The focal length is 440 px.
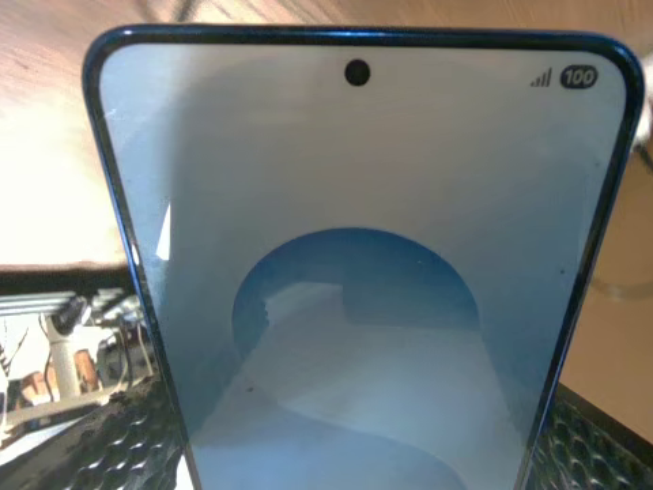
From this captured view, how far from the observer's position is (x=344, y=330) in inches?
3.03

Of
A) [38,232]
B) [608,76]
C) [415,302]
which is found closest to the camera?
[608,76]

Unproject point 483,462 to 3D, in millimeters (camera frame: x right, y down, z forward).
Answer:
(33, 45, 89)

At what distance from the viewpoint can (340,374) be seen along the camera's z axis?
8.2 cm

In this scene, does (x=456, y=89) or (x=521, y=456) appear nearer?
(x=456, y=89)

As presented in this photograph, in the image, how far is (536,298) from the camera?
69mm

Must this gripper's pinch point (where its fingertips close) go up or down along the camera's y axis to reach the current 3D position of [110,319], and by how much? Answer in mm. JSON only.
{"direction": "down", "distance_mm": 45}

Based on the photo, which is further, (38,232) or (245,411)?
(38,232)

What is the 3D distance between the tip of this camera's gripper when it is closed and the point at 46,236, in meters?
0.342

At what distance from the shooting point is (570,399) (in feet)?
0.259

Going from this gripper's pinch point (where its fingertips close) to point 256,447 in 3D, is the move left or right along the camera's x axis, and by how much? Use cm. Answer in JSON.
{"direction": "left", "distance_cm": 2.2}

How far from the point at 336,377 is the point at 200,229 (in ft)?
0.119

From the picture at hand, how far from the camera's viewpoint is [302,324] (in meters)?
0.077

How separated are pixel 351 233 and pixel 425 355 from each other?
2.7 centimetres

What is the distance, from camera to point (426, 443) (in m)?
0.088

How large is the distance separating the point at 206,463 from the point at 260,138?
7.5 centimetres

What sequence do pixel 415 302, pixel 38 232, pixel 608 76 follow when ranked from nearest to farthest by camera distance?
pixel 608 76 < pixel 415 302 < pixel 38 232

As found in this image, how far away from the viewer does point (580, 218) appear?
0.061m

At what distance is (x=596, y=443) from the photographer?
6.8 centimetres

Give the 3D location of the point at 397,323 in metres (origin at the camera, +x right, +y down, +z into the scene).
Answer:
(0.012, 0.013, 0.075)

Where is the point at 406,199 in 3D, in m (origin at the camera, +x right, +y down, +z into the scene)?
(0.012, -0.007, 0.064)

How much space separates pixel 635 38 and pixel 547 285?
39.3 cm

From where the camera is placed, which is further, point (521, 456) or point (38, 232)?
point (38, 232)

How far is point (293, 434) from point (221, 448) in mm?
17

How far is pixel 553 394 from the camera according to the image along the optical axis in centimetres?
8.3

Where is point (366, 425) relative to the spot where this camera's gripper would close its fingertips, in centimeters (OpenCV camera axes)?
(0.1, 0.2, -0.8)

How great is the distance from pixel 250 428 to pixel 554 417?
60 millimetres
